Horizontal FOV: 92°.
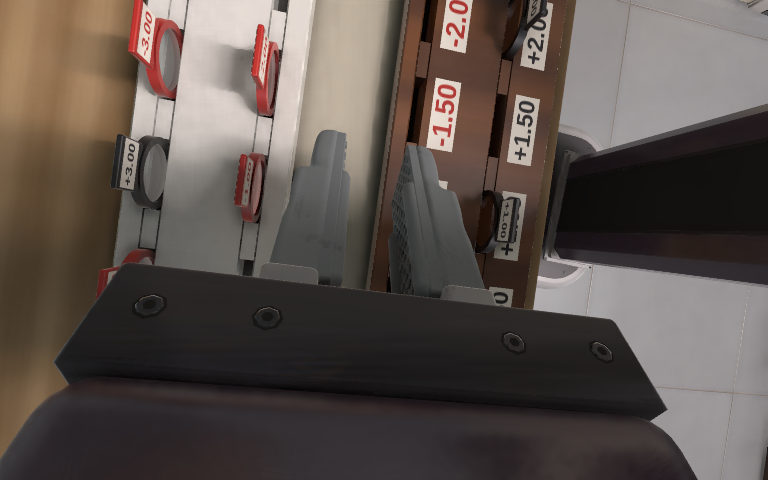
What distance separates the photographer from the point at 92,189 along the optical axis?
0.222 m

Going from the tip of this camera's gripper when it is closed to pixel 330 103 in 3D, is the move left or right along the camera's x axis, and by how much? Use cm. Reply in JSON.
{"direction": "left", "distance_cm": 2.8}

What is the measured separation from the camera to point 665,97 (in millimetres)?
1212

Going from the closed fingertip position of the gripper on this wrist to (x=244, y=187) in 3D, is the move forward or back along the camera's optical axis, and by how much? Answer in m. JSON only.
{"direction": "forward", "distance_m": 0.023}

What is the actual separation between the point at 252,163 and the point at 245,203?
21mm

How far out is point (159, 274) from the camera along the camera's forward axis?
63 mm

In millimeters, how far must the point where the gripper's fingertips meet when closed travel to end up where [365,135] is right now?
96

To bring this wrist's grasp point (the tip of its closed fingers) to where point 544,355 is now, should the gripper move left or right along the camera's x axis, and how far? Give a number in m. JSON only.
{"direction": "right", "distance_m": 0.034}

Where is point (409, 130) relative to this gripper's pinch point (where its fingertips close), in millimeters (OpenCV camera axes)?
(22, -41, 87)

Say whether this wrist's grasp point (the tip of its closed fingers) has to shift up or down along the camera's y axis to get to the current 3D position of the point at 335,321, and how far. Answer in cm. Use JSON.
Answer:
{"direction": "down", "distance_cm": 4.2}

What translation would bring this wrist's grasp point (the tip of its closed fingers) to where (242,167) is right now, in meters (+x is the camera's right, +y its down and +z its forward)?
(-0.060, -0.005, 0.021)

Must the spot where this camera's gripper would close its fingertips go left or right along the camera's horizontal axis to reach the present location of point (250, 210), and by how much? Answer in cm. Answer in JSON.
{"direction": "left", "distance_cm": 6.4}

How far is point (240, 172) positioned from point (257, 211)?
0.154 ft

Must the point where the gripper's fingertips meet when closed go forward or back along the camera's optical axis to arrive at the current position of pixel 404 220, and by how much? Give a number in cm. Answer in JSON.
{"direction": "back", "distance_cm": 2.6}

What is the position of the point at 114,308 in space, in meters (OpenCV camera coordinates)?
(-0.041, 0.010, 0.056)

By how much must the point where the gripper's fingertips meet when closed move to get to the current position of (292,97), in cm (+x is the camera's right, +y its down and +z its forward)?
(-4.7, -5.3, 6.2)

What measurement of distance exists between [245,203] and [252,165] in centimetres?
2.0

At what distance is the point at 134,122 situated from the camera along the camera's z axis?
7.88 inches

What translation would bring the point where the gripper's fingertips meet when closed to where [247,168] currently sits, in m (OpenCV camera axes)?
(-0.059, -0.005, 0.024)

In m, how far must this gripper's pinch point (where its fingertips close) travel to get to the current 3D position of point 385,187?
0.070
